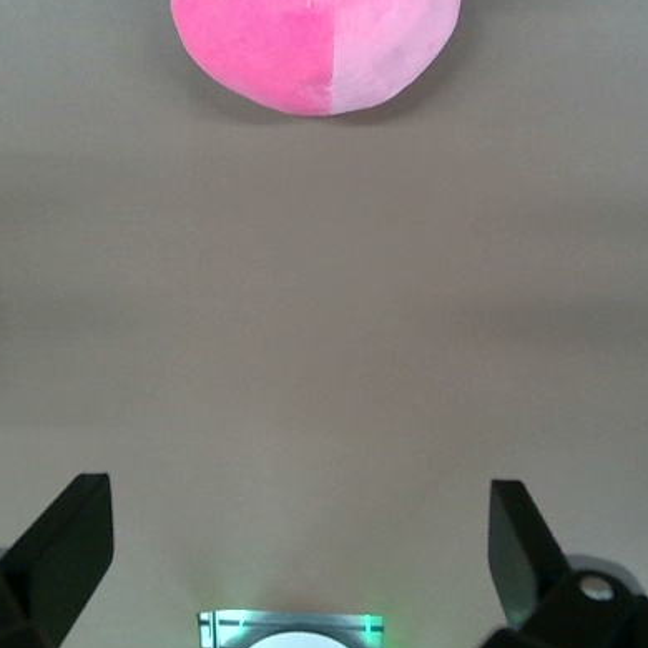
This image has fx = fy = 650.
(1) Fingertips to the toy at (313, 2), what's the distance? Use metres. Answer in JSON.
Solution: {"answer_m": 0.299}
